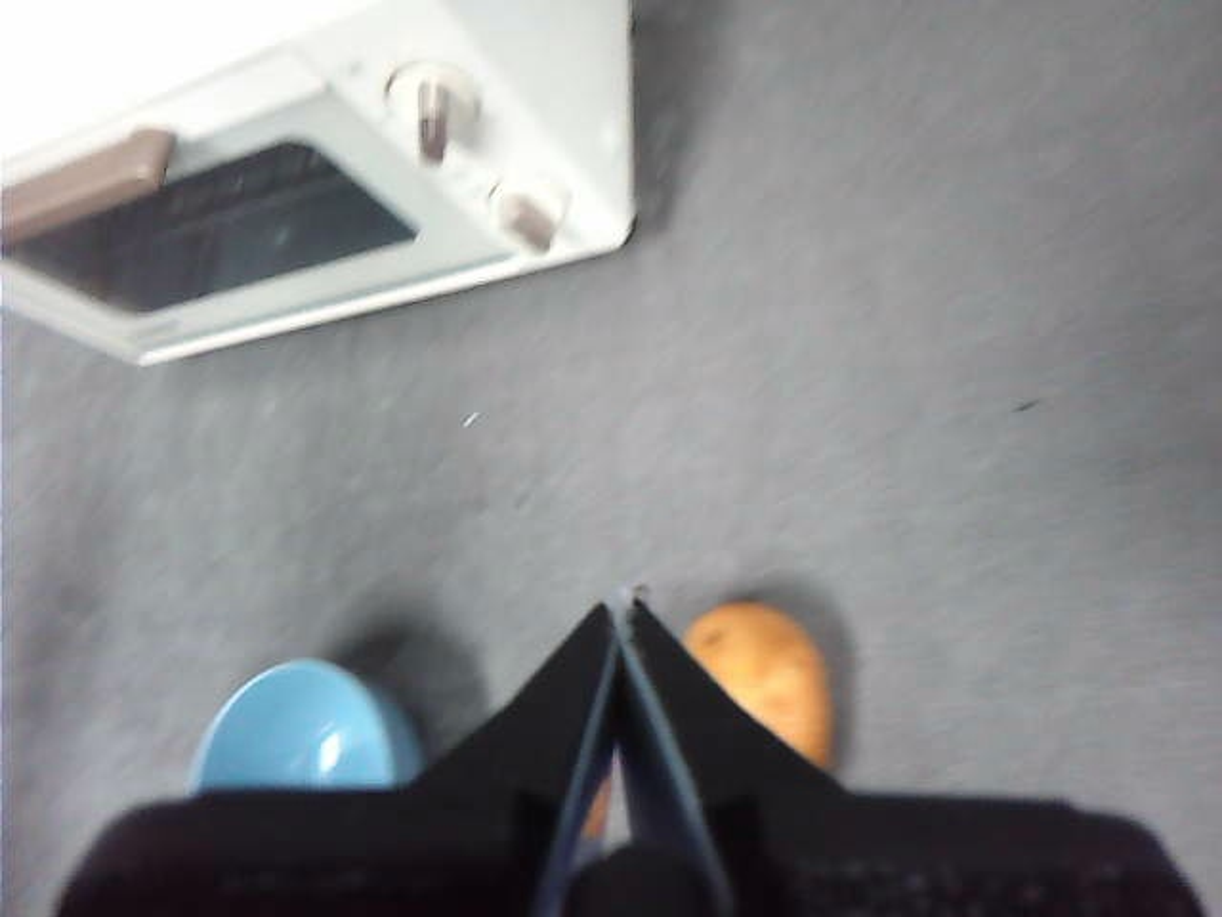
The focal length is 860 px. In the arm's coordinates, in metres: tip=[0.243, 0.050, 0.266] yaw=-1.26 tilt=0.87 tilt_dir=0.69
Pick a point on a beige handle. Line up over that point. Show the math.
Beige handle: at (121, 172)
Going straight down, the gripper lands at: (873, 761)
Gap right in the image ≈ -0.259 m
Gap up in the image ≈ 0.225 m
Image right, in the arm's axes = (cos(yaw), sin(yaw)) = (cos(-1.26), sin(-1.26)) = (0.306, -0.952)
Image up, in the arm's axes = (-sin(yaw), cos(yaw)) = (0.952, 0.306)
Move = gap right · image right + gap up · image up = -0.259 · (0.306, -0.952) + 0.225 · (0.952, 0.306) = (0.135, 0.315) m
Target = tip + move = (0.243, 0.050) + (0.135, 0.315) = (0.378, 0.365) m
Length of the move = √(0.135² + 0.315²) = 0.343 m
Lined up already (within 0.02 m)? 0.343 ≥ 0.02, so no
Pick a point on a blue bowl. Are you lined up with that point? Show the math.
Blue bowl: at (302, 726)
Going straight down, the gripper lands at: (873, 761)
Gap right in the image ≈ -0.286 m
Gap up in the image ≈ 0.022 m
Image right, in the arm's axes = (cos(yaw), sin(yaw)) = (cos(-1.26), sin(-1.26)) = (0.306, -0.952)
Image up, in the arm's axes = (-sin(yaw), cos(yaw)) = (0.952, 0.306)
Move = gap right · image right + gap up · image up = -0.286 · (0.306, -0.952) + 0.022 · (0.952, 0.306) = (-0.067, 0.279) m
Target = tip + move = (0.243, 0.050) + (-0.067, 0.279) = (0.176, 0.329) m
Length of the move = √((-0.067)² + 0.279²) = 0.287 m
Lined up (within 0.02 m)? 0.287 ≥ 0.02, so no
